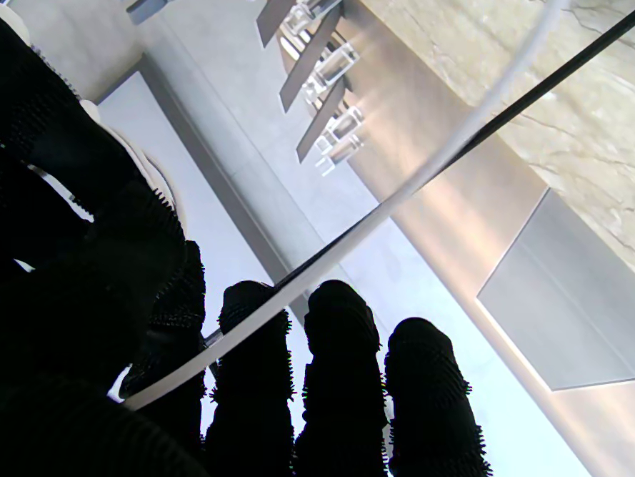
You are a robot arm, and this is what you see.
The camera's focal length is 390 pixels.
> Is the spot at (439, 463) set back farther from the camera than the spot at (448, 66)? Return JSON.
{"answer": false}
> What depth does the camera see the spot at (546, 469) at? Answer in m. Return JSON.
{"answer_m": 0.445}
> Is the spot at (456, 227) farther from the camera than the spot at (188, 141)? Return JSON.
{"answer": false}
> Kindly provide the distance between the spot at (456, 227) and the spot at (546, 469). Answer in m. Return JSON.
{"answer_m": 0.273}
